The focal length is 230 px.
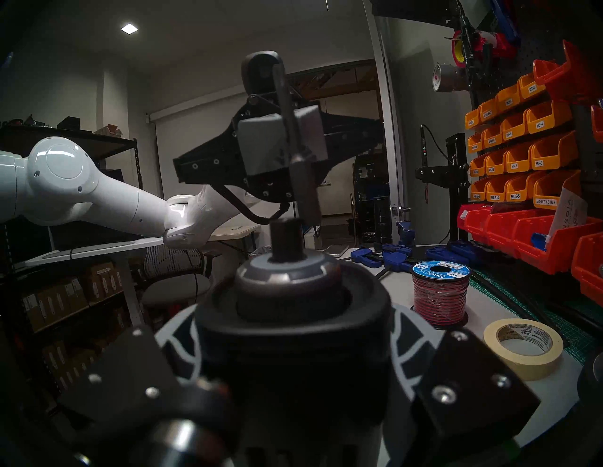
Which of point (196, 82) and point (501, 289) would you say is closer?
point (501, 289)

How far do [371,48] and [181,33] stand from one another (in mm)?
2002

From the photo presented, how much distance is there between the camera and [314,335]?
6.4 cm

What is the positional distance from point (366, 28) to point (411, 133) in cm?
142.7

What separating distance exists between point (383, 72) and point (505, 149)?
1.012 m

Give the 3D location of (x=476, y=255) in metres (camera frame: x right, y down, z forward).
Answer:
(0.458, 0.063, 0.532)

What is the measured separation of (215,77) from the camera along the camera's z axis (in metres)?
2.437

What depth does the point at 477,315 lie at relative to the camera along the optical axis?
1.147 ft

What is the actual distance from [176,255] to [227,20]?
240.1cm

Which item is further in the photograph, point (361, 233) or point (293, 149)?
point (361, 233)

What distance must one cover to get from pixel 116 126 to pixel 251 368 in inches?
98.63

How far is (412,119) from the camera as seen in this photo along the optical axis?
5.078 ft

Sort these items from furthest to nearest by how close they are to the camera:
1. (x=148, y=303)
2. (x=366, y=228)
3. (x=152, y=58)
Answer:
(x=366, y=228), (x=152, y=58), (x=148, y=303)

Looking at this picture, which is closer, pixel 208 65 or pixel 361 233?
pixel 208 65

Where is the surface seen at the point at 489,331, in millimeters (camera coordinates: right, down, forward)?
(265, 138, 270)

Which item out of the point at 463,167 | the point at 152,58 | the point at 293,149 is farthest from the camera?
the point at 152,58

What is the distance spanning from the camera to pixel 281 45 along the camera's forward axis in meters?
2.218

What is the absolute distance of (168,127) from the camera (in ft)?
8.861

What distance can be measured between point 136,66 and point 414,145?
10.769 feet

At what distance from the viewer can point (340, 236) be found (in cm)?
419.4

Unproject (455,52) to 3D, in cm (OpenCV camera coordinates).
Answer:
(47.0, -53.2, 55.0)

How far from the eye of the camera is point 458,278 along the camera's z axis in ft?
1.053

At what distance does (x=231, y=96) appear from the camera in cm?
245.2
